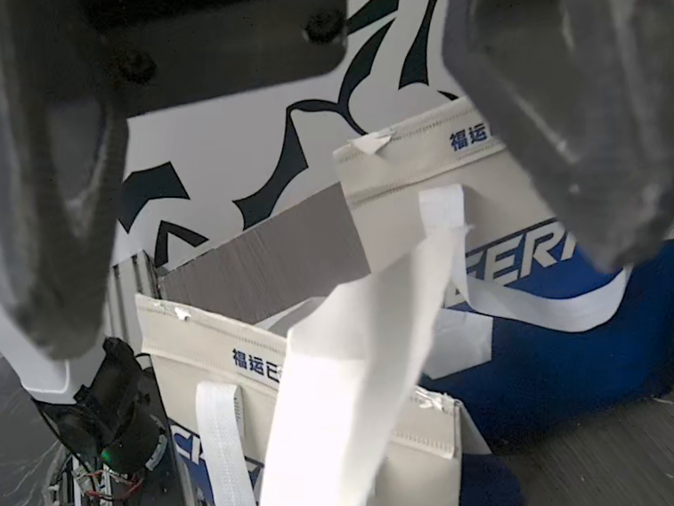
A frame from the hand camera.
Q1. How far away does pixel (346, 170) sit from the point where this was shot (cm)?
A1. About 37.2 cm from the camera.

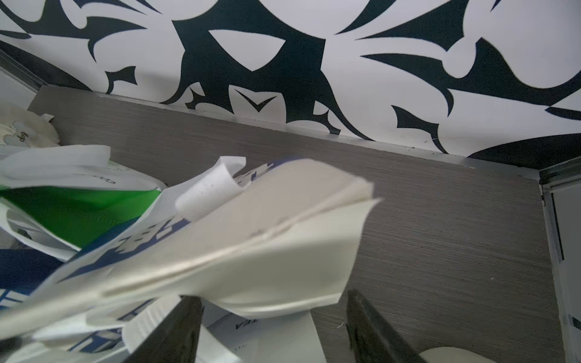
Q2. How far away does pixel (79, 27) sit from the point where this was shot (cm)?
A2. About 34.6 cm from the camera.

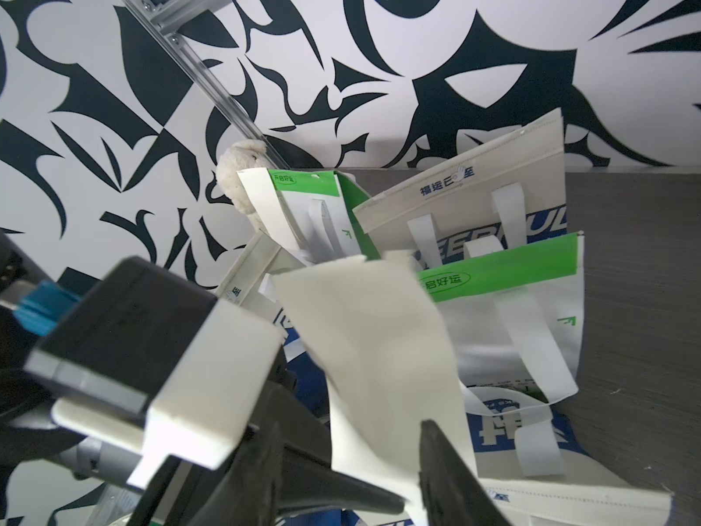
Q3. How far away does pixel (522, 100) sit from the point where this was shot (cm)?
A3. About 44.7 cm from the camera.

